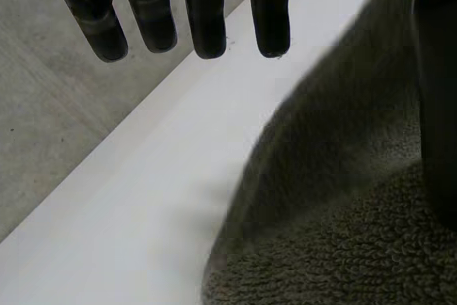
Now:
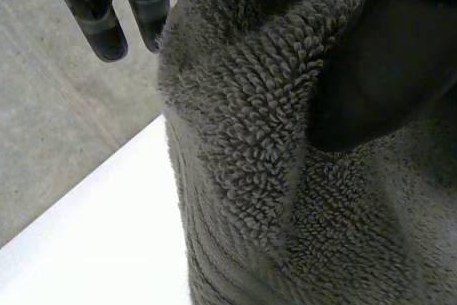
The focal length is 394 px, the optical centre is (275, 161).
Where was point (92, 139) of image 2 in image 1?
[74, 126]
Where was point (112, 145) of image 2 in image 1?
[100, 131]
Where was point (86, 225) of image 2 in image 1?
[74, 226]
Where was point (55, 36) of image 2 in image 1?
[12, 2]
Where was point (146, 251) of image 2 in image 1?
[153, 250]
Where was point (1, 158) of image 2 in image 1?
out of view
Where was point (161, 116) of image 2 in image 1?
[154, 92]
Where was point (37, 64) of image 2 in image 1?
out of view
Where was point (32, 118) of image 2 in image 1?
out of view
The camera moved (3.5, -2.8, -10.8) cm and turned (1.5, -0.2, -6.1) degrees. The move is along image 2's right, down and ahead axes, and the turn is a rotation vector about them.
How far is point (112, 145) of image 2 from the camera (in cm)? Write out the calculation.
Same point in image 1: (100, 131)
Lens distortion: small
Corrected for the turn = (100, 131) rotated by (-1.5, 0.2, 6.1) degrees = (106, 123)
Parallax in y = 123 − 145 = -22 px
Pixels from centre = 123 − 161 = -38 px
Depth = (focal length × move down − pixels from centre × move ahead) / parallax = (394 × (-2.8) − (-38) × (-10.8)) / (-22) = (-1103.2 − 410.4) / (-22) = -1513.6 / (-22) = 68.8 cm
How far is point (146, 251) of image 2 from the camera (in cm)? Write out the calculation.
Same point in image 1: (153, 250)
Lens distortion: small
Corrected for the turn = (153, 250) rotated by (-1.5, 0.2, 6.1) degrees = (144, 247)
Parallax in y = 247 − 251 = -4 px, too small to triangulate
Depth ≈ 41.1 cm
